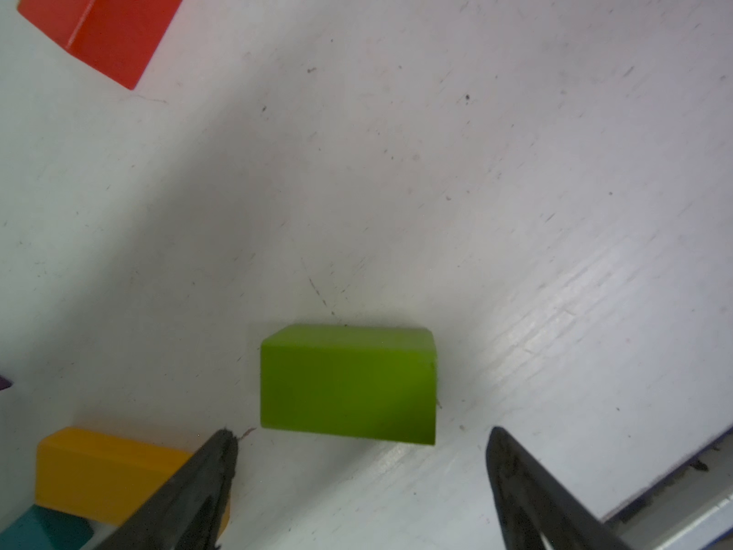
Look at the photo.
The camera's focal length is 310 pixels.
- Would the green rectangular block at (347, 384) be farther from the viewpoint than the surface at (419, 285)? Yes or no?
= no
- Not the pixel distance, the real one: how far is the surface at (592, 281) from the green rectangular block at (347, 384)? Use centimeters. Just the number.
= 9.8
- Please compute the straight-line distance between the surface at (253, 83) and the surface at (419, 285). Use centimeters. Just the number.
= 10.7
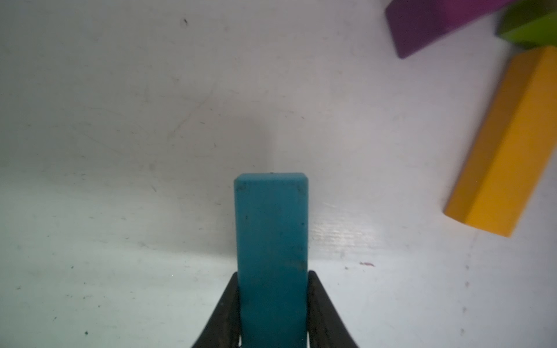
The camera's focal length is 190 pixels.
- Would the blue block at (271, 228) be farther from the viewpoint than the yellow block at (497, 150)? Yes or no?
= no
- Not the pixel distance, the real one: how far is the yellow block at (497, 150) from the blue block at (271, 228)? Use centimeters. Just the number.
= 12.5
- Please compute the straight-line distance between the surface at (428, 170) and the table at (120, 150). Use centimeters. Just the number.
= 17.9
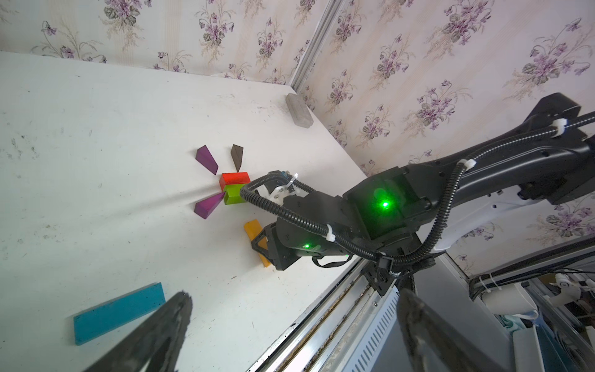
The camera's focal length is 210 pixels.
- Would the surface at (482, 131) be farther from the viewpoint than the blue bar at (118, 312)? Yes or no?
= yes
- Not the pixel distance, the real one: how far is the blue bar at (118, 312) from the surface at (169, 66)? Use centimeters. Just the number.
= 63.5
- Please compute the straight-line distance between the surface at (507, 16) and the surface at (351, 66). Use centimeters. Just the number.
= 45.0
